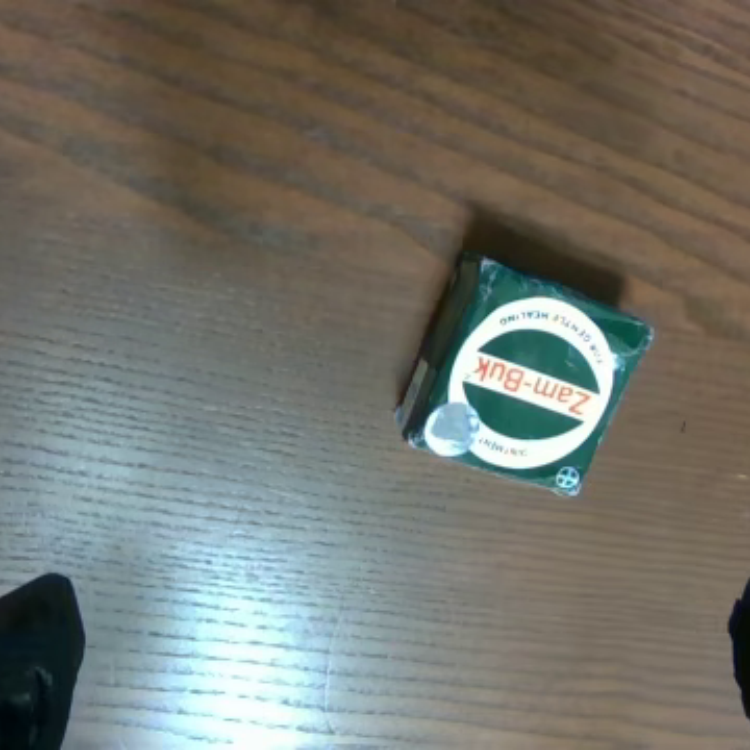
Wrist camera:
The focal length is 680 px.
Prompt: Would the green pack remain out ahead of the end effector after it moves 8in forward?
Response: no

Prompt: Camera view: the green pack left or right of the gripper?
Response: right

